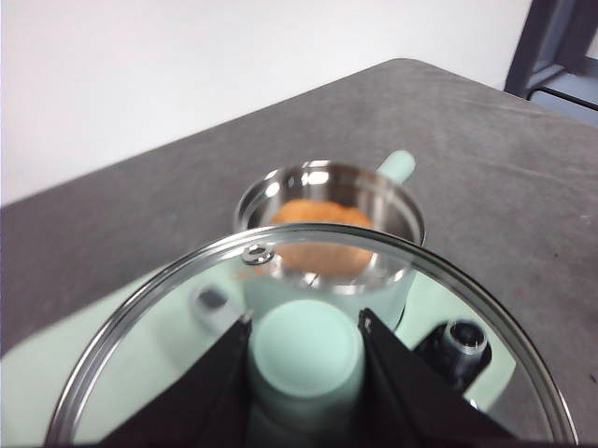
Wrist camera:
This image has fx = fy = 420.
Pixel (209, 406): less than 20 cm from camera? Yes
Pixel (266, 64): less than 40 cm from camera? No
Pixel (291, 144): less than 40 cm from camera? No
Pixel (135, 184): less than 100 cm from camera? Yes
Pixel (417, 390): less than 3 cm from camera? No
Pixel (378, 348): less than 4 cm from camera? No
